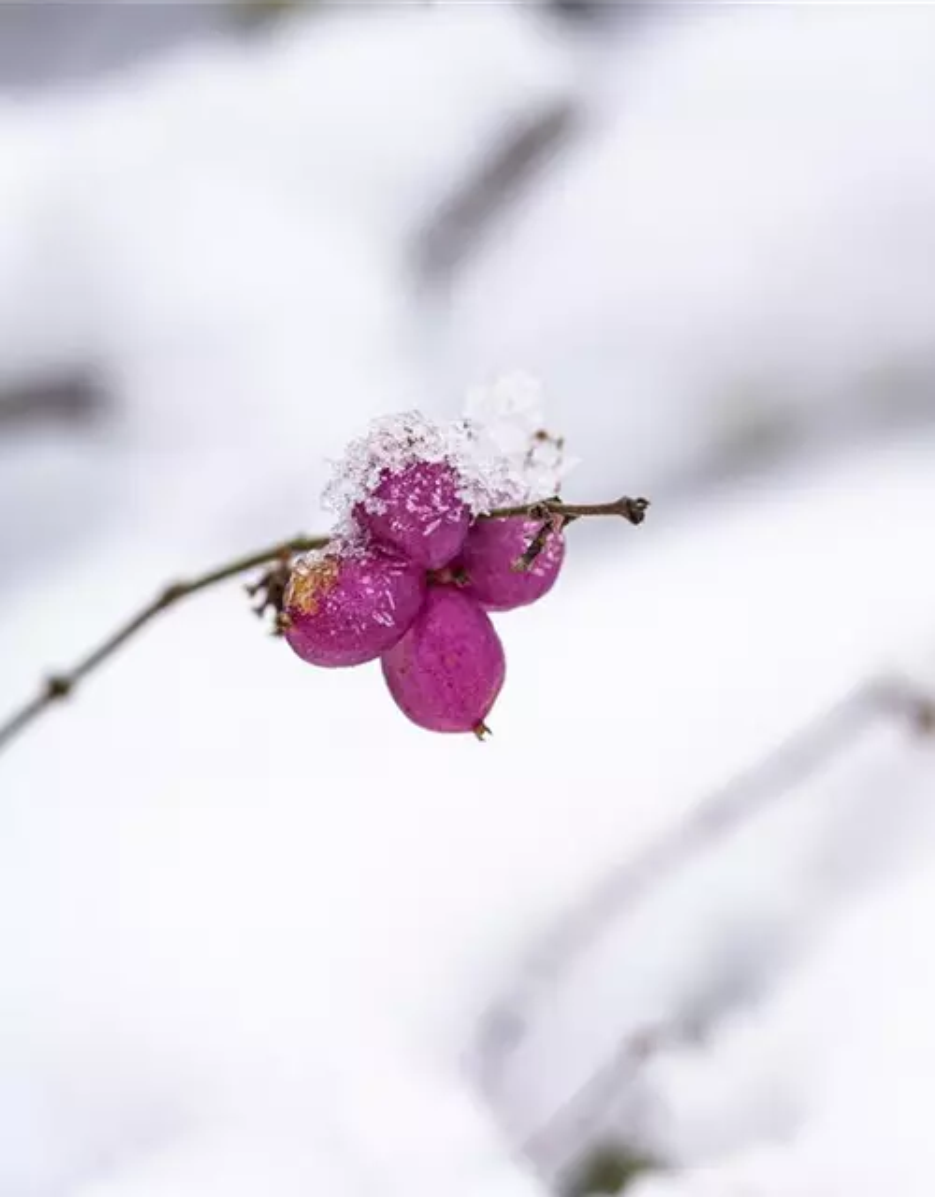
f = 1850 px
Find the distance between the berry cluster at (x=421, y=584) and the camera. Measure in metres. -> 0.114 meters
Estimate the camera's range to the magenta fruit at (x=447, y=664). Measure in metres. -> 0.111 meters
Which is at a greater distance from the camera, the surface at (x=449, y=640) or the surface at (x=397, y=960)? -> the surface at (x=397, y=960)
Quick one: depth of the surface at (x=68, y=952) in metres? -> 0.169 meters
